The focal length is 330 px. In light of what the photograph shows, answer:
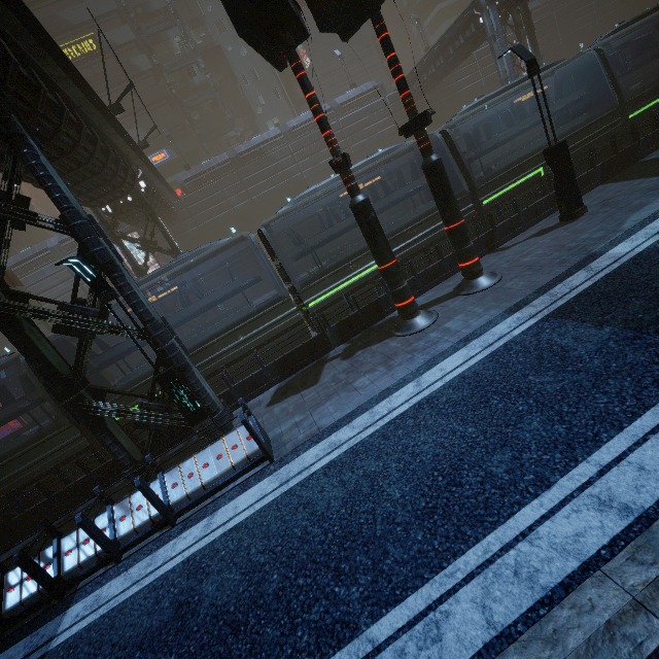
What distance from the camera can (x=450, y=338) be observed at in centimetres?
810

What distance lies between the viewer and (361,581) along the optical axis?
3.98 meters

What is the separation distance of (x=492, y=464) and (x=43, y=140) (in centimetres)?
1544

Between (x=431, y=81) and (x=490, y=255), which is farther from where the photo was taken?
(x=431, y=81)

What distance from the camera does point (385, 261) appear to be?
9.05m

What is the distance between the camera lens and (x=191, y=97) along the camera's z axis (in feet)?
130

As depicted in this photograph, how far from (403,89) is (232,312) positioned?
9.78 metres

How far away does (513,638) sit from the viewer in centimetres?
293

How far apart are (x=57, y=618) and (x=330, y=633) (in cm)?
586

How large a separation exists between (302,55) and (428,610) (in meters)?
76.8

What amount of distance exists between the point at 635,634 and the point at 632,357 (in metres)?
3.76

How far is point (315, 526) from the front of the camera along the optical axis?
5.04 m

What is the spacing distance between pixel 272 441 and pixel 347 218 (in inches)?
329

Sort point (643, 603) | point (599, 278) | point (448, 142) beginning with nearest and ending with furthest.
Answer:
1. point (643, 603)
2. point (599, 278)
3. point (448, 142)

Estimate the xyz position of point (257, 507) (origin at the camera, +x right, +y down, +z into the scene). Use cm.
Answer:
(-132, 327, 606)

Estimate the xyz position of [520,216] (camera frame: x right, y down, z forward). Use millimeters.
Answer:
(7165, -4229, 12359)

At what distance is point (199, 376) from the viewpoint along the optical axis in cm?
928

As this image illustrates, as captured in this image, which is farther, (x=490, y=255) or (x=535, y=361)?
(x=490, y=255)

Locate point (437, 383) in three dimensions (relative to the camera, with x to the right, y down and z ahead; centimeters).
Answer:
(220, 111, 674)

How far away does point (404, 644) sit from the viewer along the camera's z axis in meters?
3.25

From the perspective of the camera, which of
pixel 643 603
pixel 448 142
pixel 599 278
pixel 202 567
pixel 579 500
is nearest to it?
pixel 643 603

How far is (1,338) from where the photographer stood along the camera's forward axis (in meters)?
29.9

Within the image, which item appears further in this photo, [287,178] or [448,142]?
[287,178]
